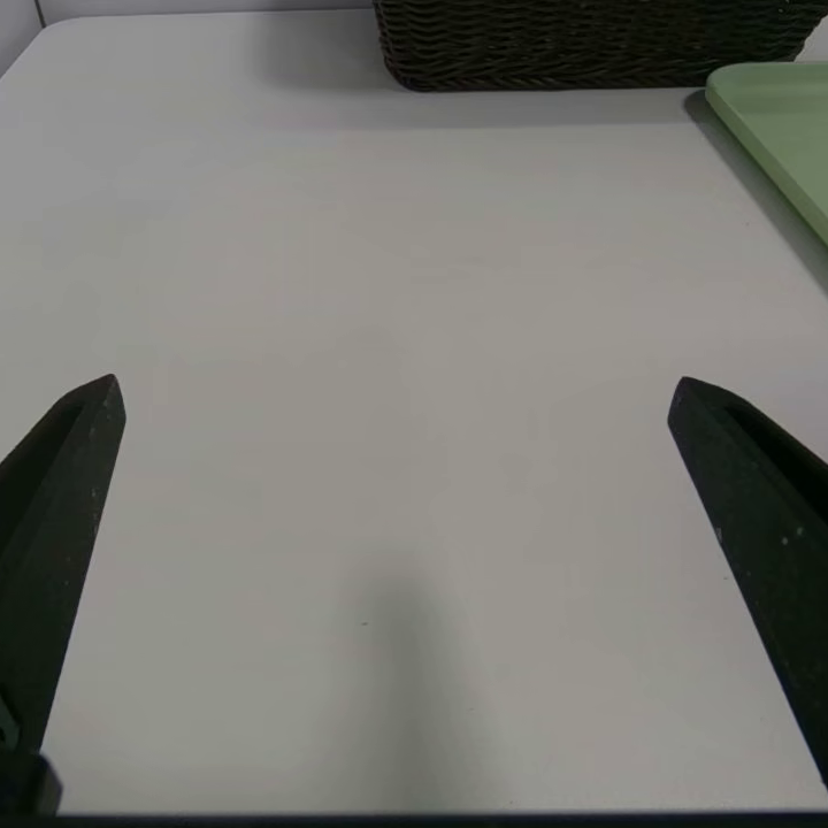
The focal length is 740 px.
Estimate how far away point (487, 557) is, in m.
0.207
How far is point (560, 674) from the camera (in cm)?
18.2
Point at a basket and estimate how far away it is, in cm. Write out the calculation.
Location: (461, 44)
Edge pixels: (382, 45), (802, 45)
Size in pixels = 802 - 382 = 420 px
Physical size ~ 23.8 cm
Distance from the camera = focal length * physical size / size in pixels = 740 * 23.8 / 420 = 41.9 cm
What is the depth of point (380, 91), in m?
0.437
